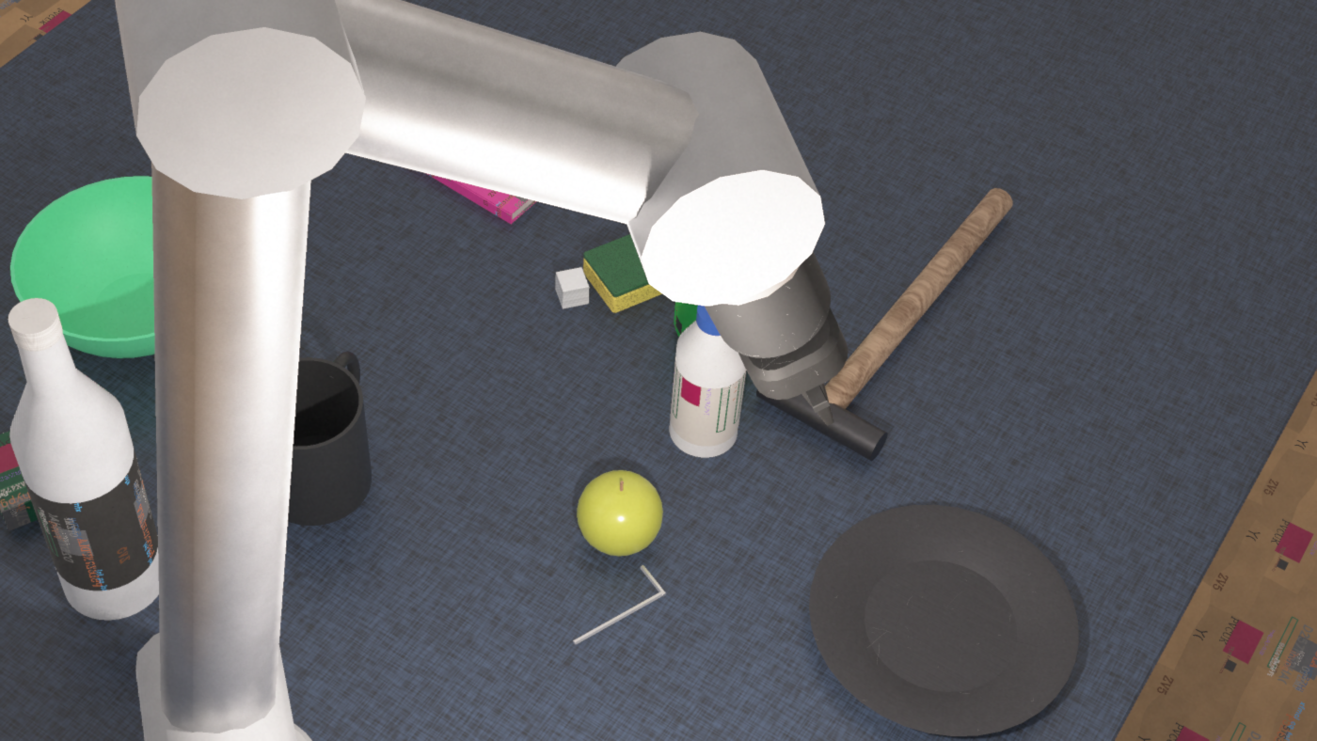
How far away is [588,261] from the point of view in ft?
5.302

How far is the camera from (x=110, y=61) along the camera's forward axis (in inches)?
70.09

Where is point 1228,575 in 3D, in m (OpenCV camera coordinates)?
(0.762, 0.274, 2.513)

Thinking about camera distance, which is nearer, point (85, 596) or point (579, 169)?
point (579, 169)

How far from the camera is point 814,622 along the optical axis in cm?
140.5

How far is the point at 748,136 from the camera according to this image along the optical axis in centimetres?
89.0

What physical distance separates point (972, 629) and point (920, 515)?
0.334ft

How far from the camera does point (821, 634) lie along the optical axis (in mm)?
1400

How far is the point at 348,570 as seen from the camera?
4.705ft

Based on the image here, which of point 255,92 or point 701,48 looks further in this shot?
point 701,48

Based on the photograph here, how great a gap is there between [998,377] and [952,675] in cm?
30.0

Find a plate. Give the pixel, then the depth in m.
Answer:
(944, 620), 1.428 m

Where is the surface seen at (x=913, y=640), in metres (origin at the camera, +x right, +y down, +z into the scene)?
(0.192, 0.204, 1.415)

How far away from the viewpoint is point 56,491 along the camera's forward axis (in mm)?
1269

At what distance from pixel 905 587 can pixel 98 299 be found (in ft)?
2.346

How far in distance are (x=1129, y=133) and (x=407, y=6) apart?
1120mm

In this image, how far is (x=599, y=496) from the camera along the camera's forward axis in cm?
141.9

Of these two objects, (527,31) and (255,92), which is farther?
(527,31)

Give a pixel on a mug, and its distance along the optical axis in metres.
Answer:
(337, 461), 1.408 metres
